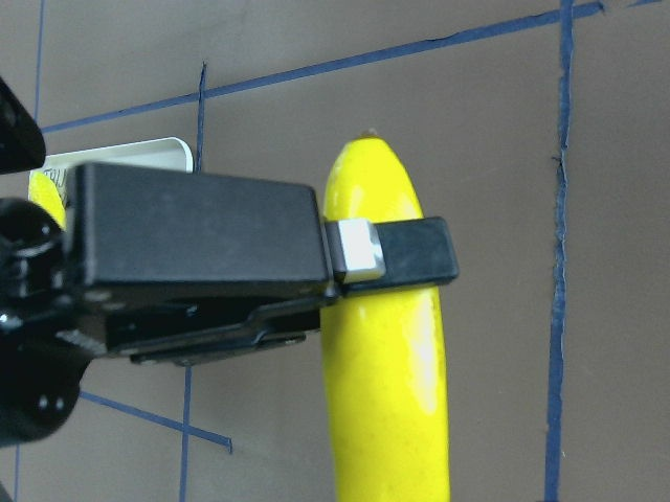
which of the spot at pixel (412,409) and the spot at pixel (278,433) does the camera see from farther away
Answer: The spot at pixel (278,433).
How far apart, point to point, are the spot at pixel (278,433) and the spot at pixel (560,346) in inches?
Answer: About 11.4in.
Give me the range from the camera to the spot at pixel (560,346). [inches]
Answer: About 14.0in.
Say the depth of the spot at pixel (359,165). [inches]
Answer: About 6.3in.
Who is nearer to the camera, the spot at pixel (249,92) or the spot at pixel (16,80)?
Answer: The spot at pixel (249,92).
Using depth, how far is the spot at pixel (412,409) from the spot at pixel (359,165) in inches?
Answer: About 3.1in.
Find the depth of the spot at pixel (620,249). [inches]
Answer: About 13.3in.
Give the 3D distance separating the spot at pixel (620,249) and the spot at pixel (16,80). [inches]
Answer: About 37.8in.
